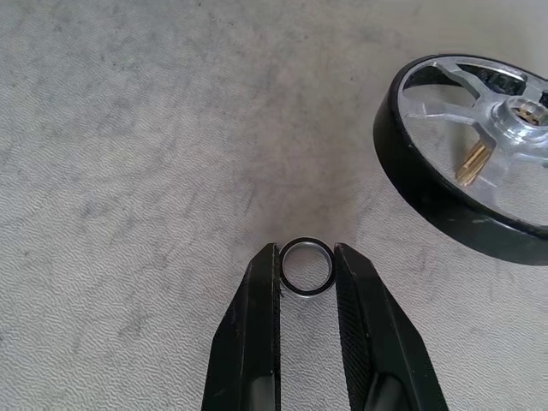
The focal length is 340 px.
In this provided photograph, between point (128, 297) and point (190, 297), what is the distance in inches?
0.73

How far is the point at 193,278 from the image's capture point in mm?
108

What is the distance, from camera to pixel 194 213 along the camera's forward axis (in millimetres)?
117

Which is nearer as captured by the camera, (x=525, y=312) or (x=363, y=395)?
(x=363, y=395)

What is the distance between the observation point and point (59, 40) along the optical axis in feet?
0.42

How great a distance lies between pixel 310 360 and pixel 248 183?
62 mm

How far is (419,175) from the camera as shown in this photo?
0.345 feet

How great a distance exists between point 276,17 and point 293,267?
0.11 m

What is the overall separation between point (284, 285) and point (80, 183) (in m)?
0.08

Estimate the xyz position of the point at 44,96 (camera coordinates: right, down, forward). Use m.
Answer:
(-0.083, -0.040, 0.123)

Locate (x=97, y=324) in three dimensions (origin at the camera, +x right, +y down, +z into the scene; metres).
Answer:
(-0.051, 0.035, 0.099)

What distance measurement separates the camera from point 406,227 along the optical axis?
126 mm

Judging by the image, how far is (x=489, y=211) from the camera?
0.307 ft

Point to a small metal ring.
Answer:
(306,266)

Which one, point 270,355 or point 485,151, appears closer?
point 270,355

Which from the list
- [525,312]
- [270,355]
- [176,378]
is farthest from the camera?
[525,312]

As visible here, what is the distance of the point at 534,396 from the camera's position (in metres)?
0.11

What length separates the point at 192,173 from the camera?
122mm
